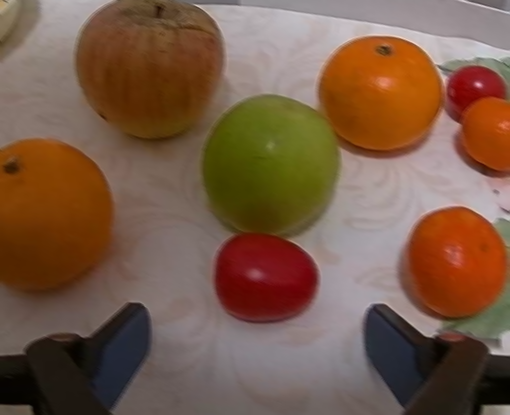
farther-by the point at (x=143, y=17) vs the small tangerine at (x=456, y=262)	2 in
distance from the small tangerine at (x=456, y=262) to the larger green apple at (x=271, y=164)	3 in
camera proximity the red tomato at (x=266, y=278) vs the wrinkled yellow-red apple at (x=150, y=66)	the red tomato
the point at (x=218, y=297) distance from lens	7 in
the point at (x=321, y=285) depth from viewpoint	7 in
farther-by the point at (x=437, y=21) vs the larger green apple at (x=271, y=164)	4 in
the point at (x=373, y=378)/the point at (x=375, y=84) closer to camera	the point at (x=373, y=378)
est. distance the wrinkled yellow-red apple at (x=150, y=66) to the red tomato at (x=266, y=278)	4 in
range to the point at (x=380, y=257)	7 in
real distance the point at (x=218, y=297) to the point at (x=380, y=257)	3 in
